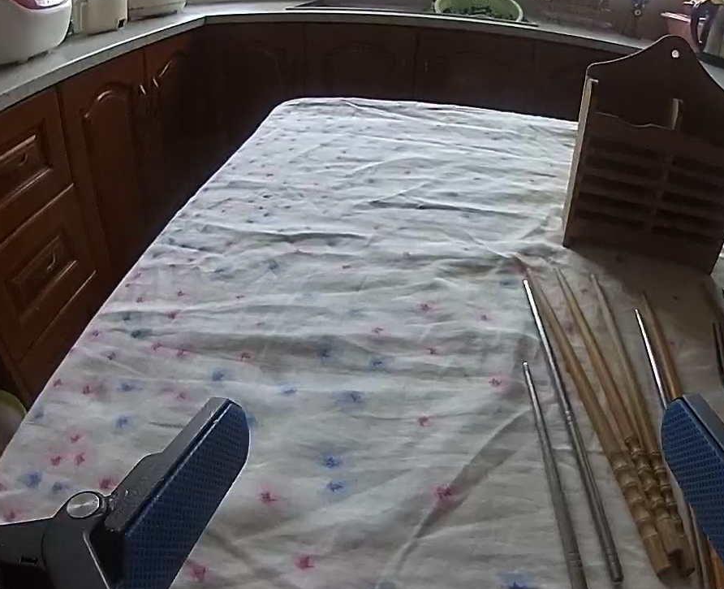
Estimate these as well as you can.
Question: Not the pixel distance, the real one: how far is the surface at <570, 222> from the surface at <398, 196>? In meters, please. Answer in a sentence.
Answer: The distance from the surface at <570, 222> to the surface at <398, 196> is 0.157 meters.

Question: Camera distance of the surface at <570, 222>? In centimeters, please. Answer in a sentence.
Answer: In this image, the depth of the surface at <570, 222> is roughly 38.2 centimeters.

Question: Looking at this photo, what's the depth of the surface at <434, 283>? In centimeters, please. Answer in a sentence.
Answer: From the viewpoint of this photo, the surface at <434, 283> is 34.7 centimeters away.

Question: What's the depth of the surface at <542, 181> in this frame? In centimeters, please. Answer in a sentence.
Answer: Along the camera's viewing axis, the surface at <542, 181> is 49.1 centimeters out.

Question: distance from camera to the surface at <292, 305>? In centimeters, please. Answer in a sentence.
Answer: The camera sees the surface at <292, 305> at a depth of 32.8 centimeters.

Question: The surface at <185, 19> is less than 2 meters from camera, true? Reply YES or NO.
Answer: YES

